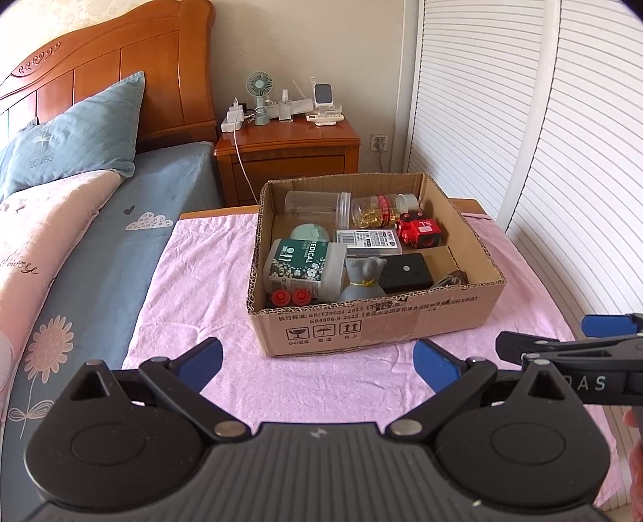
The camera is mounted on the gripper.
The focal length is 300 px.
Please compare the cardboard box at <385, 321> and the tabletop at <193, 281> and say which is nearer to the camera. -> The cardboard box.
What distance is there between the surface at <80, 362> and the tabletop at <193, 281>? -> 10.3 inches.
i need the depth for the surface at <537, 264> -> 21.9 inches.
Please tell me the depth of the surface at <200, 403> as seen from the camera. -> 2.8 inches.
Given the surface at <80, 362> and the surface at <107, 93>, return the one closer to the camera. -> The surface at <80, 362>.
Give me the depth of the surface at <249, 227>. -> 18.0 inches.
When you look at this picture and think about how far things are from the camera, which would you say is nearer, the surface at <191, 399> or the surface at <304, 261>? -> The surface at <191, 399>.
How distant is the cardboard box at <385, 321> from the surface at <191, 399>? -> 8.8 inches.
